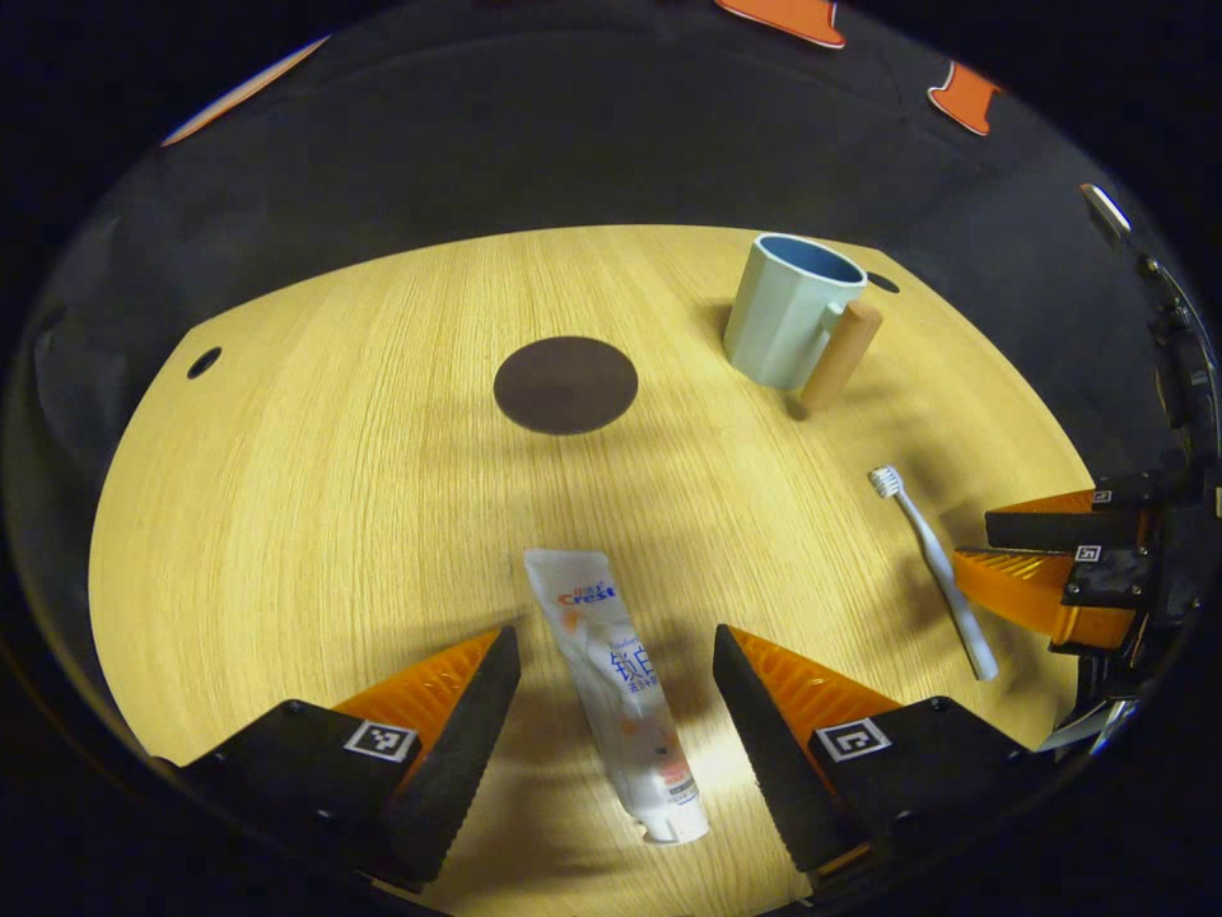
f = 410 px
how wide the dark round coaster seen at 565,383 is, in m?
The estimated width of the dark round coaster seen at 565,383 is 0.080 meters.

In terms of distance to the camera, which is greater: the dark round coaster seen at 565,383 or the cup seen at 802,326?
When the dark round coaster seen at 565,383 and the cup seen at 802,326 are compared by camera distance, the farther is the dark round coaster.

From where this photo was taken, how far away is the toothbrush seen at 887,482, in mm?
The estimated depth of the toothbrush seen at 887,482 from the camera is 187 millimeters.

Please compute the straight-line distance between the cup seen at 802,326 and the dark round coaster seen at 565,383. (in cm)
The distance from the cup seen at 802,326 to the dark round coaster seen at 565,383 is 13.3 centimeters.

